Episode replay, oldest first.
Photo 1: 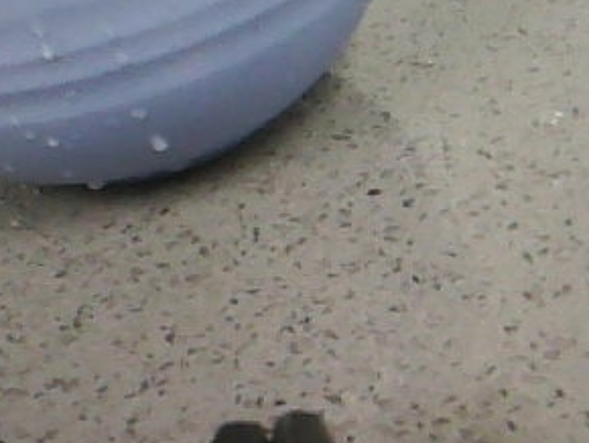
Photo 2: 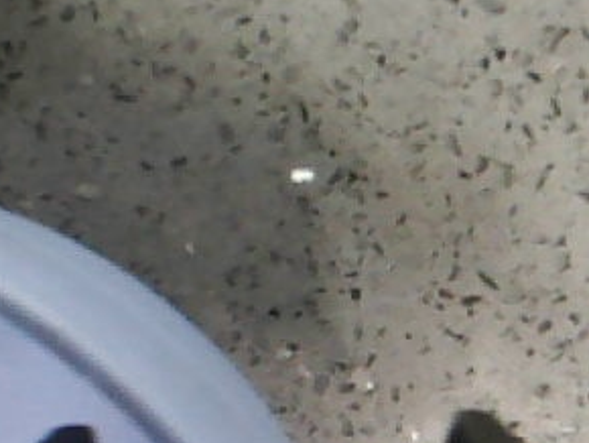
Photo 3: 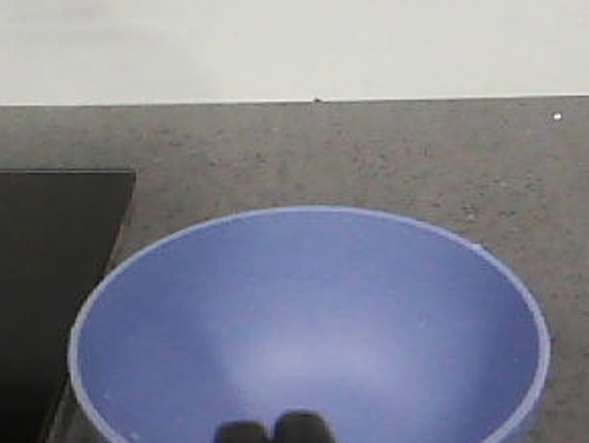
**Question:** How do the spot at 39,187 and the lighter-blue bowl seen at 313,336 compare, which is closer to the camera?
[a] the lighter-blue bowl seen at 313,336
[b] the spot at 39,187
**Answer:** [a]

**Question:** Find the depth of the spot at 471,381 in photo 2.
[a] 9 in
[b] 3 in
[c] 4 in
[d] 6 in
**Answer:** [d]

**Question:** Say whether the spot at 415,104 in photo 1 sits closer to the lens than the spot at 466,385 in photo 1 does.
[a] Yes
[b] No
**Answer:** [b]

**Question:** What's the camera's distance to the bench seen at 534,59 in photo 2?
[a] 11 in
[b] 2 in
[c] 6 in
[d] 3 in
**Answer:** [c]

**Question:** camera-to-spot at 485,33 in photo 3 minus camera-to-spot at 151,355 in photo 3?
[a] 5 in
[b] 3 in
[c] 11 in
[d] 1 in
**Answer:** [c]

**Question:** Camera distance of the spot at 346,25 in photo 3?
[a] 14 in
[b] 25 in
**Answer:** [b]

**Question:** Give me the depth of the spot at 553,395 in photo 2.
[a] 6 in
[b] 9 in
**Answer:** [a]

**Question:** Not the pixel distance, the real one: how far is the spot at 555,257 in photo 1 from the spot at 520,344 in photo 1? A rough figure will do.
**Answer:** 1 in

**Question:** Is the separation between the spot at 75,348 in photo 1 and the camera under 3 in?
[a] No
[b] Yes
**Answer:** [a]

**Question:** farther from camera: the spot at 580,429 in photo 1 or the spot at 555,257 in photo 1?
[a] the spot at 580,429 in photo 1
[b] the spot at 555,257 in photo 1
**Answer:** [b]

